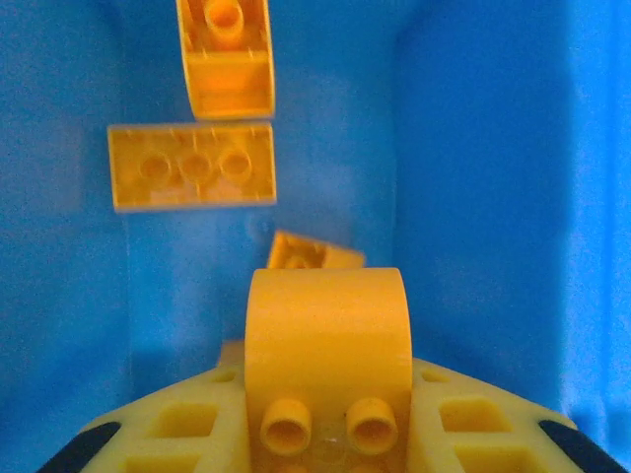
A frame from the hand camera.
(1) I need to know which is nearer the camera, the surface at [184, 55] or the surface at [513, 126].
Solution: The surface at [513, 126]
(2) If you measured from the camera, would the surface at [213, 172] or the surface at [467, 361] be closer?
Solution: The surface at [467, 361]
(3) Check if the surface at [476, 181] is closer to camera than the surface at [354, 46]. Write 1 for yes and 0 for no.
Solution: 1
